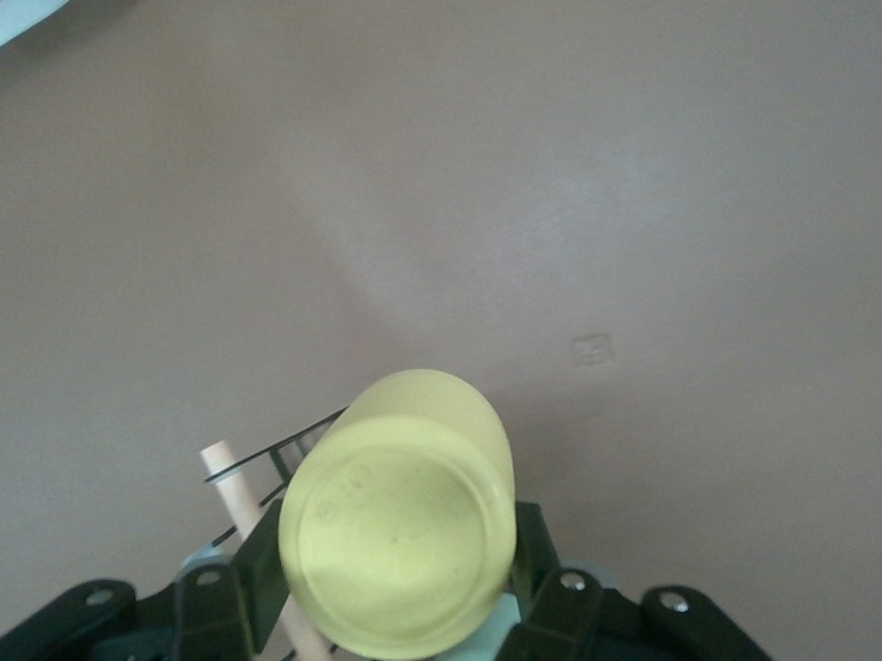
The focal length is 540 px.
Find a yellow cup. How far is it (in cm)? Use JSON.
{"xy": [396, 529], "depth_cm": 12.8}
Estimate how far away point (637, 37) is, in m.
0.389
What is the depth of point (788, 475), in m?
0.378
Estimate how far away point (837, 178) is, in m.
0.369
